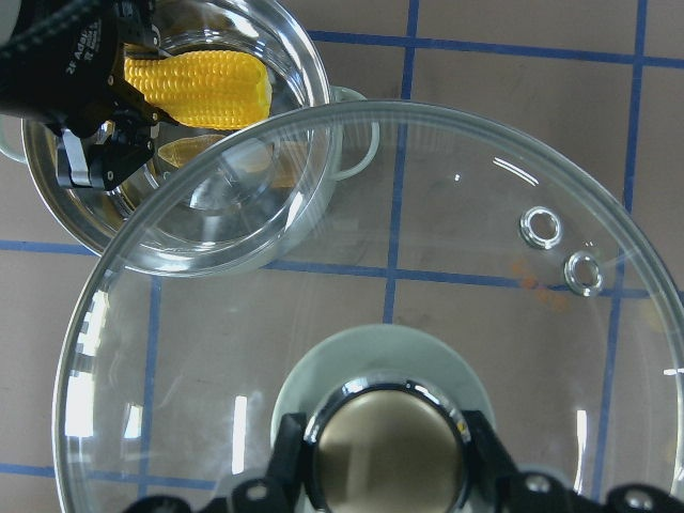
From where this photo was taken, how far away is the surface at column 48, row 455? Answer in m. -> 0.516 m.
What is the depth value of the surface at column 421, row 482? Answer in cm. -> 12.8 cm.
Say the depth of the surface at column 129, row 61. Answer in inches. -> 13.7 in.
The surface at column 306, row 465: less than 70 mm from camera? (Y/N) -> N.
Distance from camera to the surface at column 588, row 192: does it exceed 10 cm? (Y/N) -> Y.
